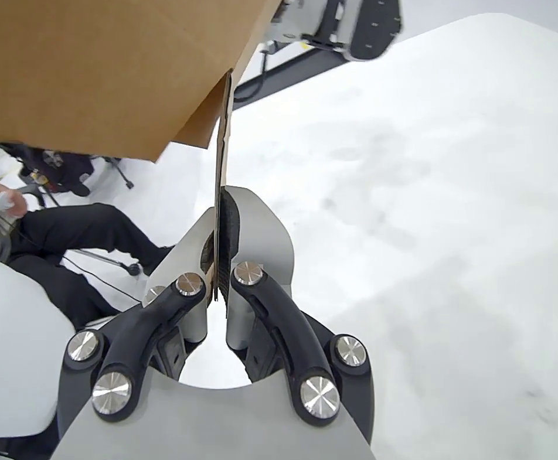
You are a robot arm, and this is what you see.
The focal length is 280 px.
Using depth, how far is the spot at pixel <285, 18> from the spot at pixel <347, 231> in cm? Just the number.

22.1

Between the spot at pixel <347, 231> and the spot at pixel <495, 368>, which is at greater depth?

spot at pixel <347, 231>

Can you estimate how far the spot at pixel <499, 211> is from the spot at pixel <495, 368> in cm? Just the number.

14.1

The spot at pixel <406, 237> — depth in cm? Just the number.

30.1

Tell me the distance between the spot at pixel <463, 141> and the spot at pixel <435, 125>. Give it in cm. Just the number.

4.7

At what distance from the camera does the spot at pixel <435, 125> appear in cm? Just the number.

37.8

